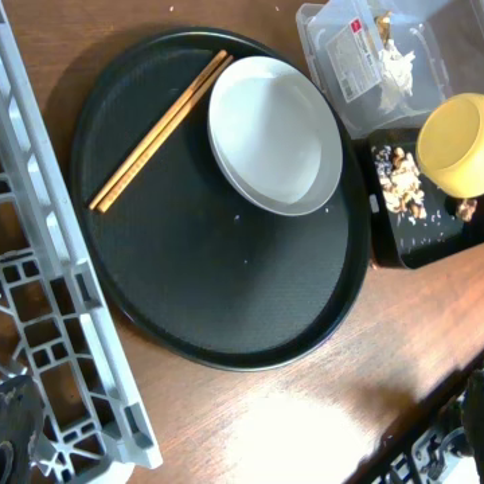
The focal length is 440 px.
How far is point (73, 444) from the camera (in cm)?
32.7
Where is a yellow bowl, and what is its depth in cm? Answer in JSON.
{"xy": [461, 163], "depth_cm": 44.9}
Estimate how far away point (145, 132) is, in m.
0.42
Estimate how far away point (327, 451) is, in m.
0.48
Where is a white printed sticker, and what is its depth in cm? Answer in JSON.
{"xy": [348, 47], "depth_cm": 53.7}
